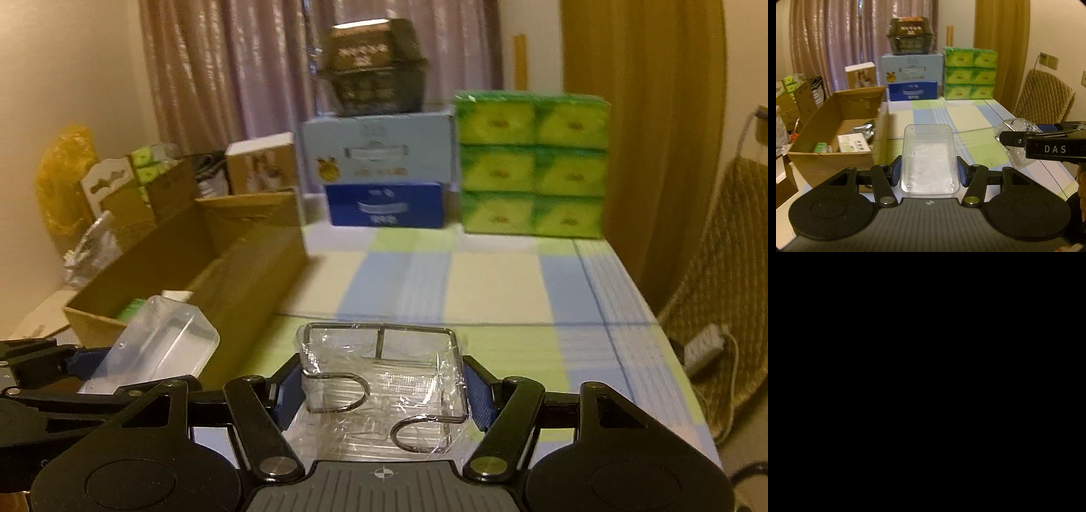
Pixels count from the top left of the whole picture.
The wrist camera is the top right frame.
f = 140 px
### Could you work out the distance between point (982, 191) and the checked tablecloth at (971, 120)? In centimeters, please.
They're about 51.0 centimeters apart.

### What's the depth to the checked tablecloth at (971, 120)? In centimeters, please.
That's 55.4 centimeters.

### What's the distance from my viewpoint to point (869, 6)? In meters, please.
Somewhere near 1.035 meters.

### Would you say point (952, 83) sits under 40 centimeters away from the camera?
No.

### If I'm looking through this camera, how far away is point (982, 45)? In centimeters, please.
It's 77.0 centimeters away.

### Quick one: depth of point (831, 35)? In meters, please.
It's roughly 1.078 meters from the lens.

